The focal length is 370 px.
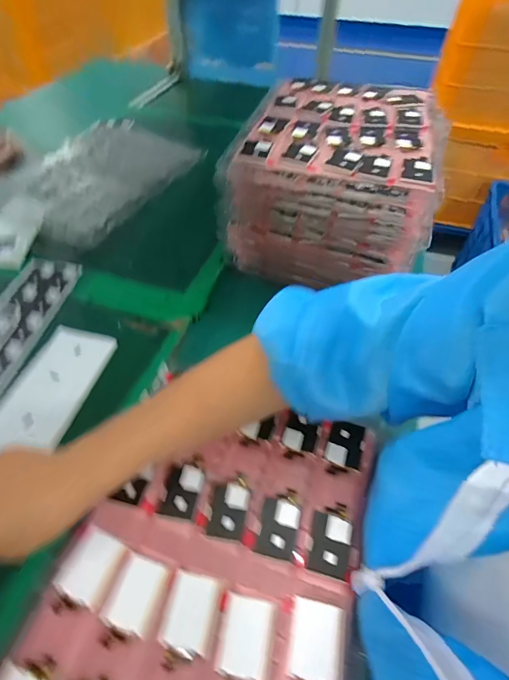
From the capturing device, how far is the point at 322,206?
0.446 meters

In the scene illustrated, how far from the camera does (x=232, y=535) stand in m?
0.314

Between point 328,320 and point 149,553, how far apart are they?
23.8cm

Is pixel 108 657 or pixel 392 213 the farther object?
pixel 392 213

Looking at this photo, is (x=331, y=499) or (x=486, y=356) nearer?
(x=486, y=356)

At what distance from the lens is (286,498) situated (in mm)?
334

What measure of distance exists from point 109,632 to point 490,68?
1567 millimetres

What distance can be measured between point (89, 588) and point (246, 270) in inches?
16.11

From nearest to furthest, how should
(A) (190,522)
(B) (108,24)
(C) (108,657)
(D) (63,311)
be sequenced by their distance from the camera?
(C) (108,657) → (A) (190,522) → (D) (63,311) → (B) (108,24)

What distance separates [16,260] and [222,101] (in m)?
0.873

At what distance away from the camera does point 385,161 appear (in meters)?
0.435

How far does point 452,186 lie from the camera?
1.404 m

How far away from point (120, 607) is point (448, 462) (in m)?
0.262

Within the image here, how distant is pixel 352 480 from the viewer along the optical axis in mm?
343

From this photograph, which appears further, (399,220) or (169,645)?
(399,220)

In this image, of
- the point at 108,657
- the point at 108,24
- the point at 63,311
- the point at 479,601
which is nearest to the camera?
the point at 479,601

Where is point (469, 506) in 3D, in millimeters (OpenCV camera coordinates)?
(95, 73, 165)

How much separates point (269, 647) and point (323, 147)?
1.658ft

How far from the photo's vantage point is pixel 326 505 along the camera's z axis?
33.3cm

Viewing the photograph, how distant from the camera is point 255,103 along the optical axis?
1.144 metres

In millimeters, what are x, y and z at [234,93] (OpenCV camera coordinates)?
(-60, -738, 1122)

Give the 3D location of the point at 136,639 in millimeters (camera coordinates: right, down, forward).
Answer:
(-86, 217, 271)

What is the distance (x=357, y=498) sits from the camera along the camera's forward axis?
0.334 metres
